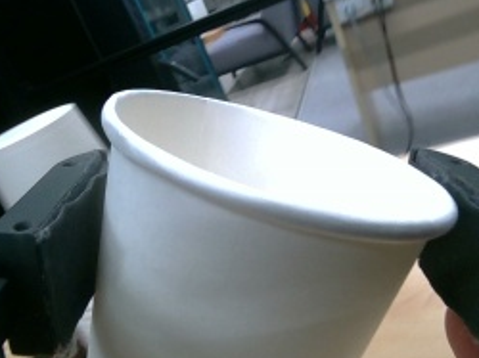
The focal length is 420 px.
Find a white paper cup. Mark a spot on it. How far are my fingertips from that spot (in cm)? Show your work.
Where the fingertips would meet: pixel (255, 176), depth: about 11.2 cm
White paper cup: pixel (271, 221), depth: about 5.4 cm
Forward = object depth - fingertip depth = 5.4 - 11.2 = -5.8 cm
Right of the fingertips: about -0.3 cm
Down from the fingertips: about 0.2 cm
Straight-line distance = sqrt(forward^2 + right^2 + down^2) = sqrt((-5.8)^2 + (-0.3)^2 + 0.2^2) = 5.8 cm
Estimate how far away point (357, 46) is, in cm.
137.7
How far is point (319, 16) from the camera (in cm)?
343.9
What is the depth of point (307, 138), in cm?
12.0
